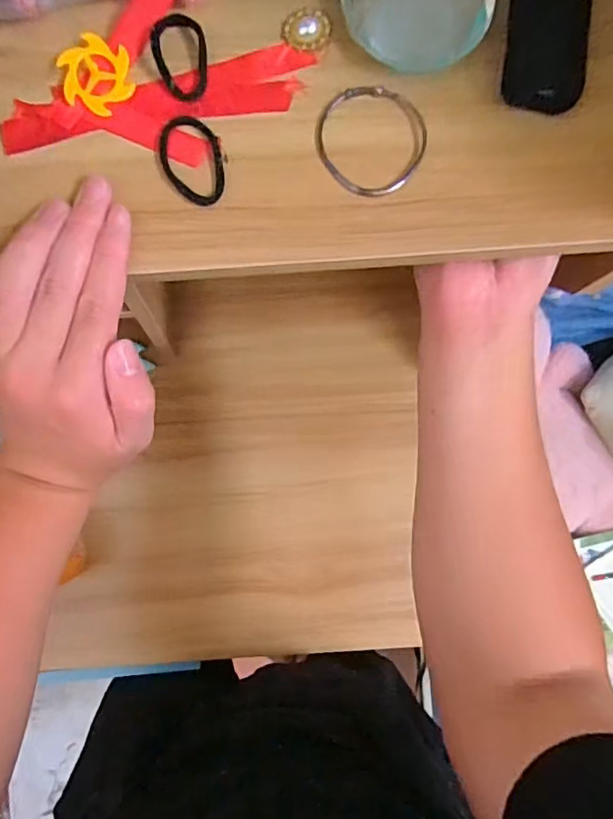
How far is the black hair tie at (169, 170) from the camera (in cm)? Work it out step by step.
Edge pixels: (193, 116), (193, 205)
True size ≈ 4.7 cm
Size in the image = 205 - 116 = 89 px
Focal length ≈ 570 px
Distance = focal length × true size / size in the image = 570 × 4.7 / 89 = 30.1 cm
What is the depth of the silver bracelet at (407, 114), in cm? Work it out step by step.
Edge pixels: (314, 142), (427, 142)
True size ≈ 6.1 cm
Size in the image = 427 - 314 = 113 px
Distance = focal length × true size / size in the image = 570 × 6.1 / 113 = 30.8 cm
